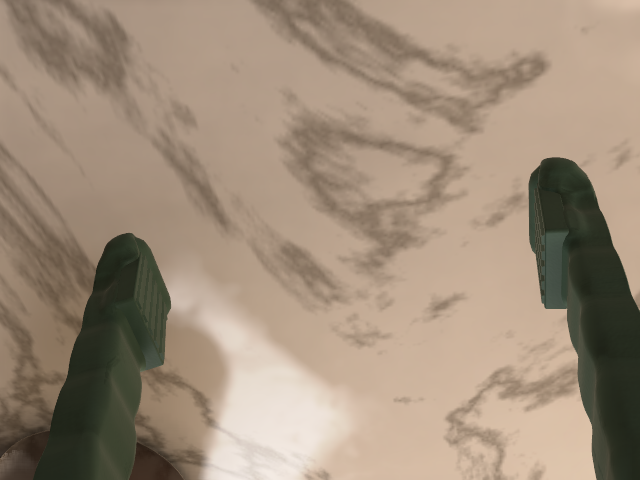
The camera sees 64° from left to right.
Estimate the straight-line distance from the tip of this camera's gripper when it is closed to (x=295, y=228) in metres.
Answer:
0.12

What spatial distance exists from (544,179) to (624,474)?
0.10 meters

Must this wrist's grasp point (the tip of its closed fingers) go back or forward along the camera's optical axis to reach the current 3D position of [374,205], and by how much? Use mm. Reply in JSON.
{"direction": "forward", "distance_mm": 112}

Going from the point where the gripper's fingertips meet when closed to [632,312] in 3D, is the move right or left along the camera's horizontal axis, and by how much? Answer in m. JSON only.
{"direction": "right", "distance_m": 0.055}

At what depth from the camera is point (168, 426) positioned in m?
0.38

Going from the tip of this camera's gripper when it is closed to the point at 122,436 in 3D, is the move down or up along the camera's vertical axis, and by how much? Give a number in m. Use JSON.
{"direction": "down", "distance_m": 0.045}

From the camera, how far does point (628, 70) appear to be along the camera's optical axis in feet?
0.83

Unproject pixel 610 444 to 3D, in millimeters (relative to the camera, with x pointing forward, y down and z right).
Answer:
(80, 32, 45)

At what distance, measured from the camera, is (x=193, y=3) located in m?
0.24

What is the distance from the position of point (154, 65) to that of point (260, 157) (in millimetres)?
69

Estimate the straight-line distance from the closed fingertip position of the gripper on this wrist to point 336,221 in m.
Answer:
0.12

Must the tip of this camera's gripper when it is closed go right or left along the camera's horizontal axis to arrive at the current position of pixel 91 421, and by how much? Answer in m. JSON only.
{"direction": "left", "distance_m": 0.053}

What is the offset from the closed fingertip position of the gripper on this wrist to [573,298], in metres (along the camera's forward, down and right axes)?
(-0.060, 0.014, 0.051)

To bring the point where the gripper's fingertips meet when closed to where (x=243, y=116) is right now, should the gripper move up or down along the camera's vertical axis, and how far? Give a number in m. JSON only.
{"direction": "up", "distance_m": 0.063}

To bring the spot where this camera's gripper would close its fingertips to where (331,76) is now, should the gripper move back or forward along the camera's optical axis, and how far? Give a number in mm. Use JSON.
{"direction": "forward", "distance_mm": 80}

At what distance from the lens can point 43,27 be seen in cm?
24.8

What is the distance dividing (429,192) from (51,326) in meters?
0.25

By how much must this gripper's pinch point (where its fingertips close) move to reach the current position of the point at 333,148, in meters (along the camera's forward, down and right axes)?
(0.097, -0.048, 0.001)

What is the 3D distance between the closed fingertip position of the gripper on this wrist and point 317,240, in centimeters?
12.4

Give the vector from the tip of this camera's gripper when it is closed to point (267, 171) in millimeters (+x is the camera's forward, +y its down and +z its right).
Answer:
(104, -37, -34)
